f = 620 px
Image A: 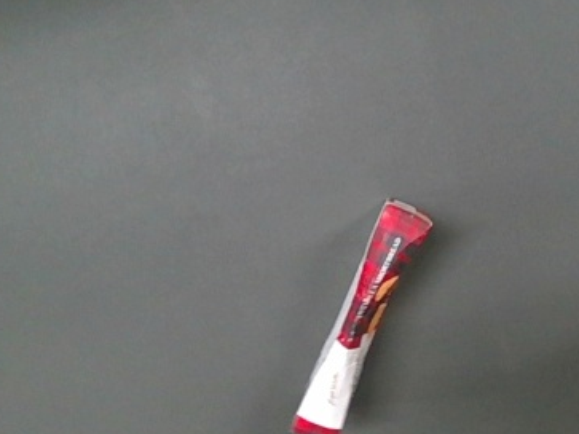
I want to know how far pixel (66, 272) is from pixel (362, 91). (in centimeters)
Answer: 34.0 cm
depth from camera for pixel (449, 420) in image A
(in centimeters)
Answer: 59.9 cm
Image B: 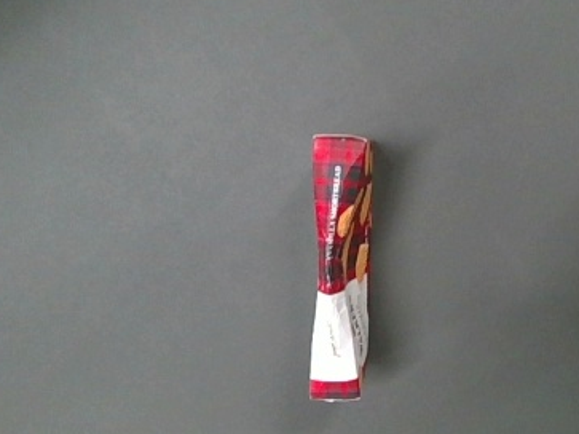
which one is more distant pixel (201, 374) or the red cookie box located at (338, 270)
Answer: pixel (201, 374)
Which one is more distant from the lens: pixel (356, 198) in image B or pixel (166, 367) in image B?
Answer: pixel (166, 367) in image B
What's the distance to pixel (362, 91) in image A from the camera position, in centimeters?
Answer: 58.7 cm
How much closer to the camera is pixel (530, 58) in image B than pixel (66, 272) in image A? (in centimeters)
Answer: 9.4 cm
